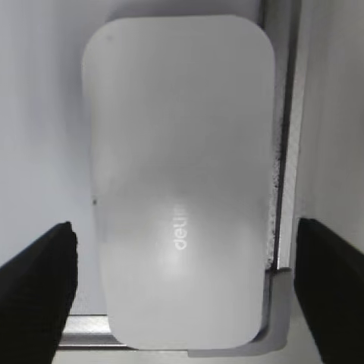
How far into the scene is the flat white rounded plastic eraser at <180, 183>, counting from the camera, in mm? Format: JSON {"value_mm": 134}
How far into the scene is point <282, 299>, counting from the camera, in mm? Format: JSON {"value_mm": 175}
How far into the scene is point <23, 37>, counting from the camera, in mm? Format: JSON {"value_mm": 145}
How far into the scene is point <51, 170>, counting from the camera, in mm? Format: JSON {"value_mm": 164}
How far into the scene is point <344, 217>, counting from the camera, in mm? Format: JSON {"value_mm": 174}
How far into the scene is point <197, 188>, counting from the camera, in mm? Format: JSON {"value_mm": 134}
